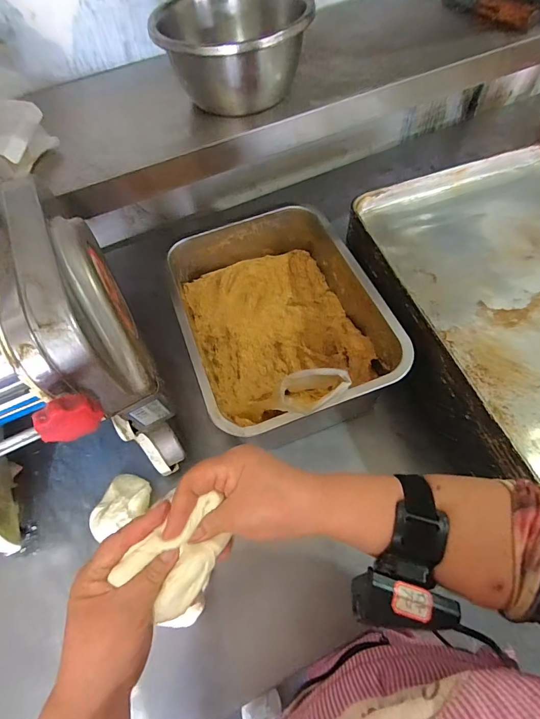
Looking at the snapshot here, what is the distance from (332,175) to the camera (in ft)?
3.130

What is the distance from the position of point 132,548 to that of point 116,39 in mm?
705

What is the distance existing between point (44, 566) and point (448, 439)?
56.8 centimetres

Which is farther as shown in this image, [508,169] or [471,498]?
[508,169]

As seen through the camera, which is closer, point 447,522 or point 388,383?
point 447,522

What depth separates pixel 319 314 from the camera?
2.083ft

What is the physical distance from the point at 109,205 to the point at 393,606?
1.938 feet

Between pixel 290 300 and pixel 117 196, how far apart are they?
30.4 centimetres

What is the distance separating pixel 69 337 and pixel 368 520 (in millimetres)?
252

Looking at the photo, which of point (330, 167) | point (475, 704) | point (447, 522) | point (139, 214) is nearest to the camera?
point (475, 704)

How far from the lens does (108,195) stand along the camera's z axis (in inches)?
22.39

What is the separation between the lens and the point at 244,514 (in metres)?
0.288

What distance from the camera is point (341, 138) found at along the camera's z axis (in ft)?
2.904

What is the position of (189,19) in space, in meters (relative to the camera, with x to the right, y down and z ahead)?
(-0.101, -0.426, 0.492)

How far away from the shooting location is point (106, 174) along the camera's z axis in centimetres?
48.0

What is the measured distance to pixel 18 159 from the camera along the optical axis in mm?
451

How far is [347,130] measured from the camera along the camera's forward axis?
874 mm

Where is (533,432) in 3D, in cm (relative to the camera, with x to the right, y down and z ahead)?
(29.9, 8.3, 44.6)

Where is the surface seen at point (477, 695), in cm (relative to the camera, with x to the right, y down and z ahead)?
(12.2, 19.7, 23.1)

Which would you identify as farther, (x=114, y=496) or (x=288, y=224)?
(x=288, y=224)

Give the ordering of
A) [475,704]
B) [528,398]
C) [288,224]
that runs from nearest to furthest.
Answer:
[475,704]
[528,398]
[288,224]

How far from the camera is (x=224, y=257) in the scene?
673 mm

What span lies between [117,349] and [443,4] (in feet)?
2.481
